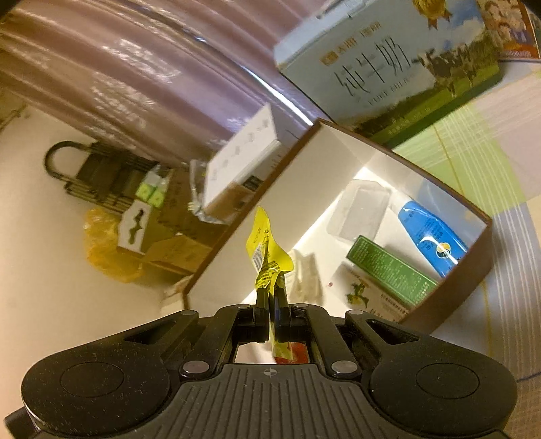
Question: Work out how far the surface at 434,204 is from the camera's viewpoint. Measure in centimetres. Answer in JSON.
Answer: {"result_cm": 19.7}

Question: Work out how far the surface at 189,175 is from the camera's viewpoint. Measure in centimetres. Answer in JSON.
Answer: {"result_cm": 123.4}

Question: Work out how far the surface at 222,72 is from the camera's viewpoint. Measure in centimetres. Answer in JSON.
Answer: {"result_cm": 108.2}

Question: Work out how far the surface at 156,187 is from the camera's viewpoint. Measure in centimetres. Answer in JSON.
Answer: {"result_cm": 121.7}

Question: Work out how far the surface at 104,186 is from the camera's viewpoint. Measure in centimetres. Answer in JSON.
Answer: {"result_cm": 140.5}

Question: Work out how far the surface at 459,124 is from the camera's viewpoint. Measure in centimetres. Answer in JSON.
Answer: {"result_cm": 24.7}

